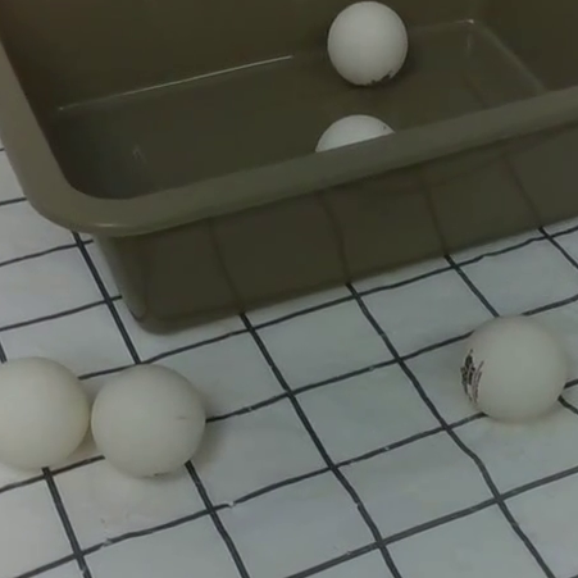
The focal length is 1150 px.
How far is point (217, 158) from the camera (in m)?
0.545
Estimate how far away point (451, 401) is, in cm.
45.9
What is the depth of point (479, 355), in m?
0.434
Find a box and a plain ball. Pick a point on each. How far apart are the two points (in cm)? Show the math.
Box: pixel (140, 12), depth ≈ 55.0 cm
Plain ball: pixel (32, 409), depth ≈ 40.9 cm
Difference across the image ≈ 18.6 cm
Depth difference = 55.0 − 40.9 = 14.1 cm
Distance = √(difference across the image² + depth difference²) = √(18.6² + 14.1²) = 23.3 cm
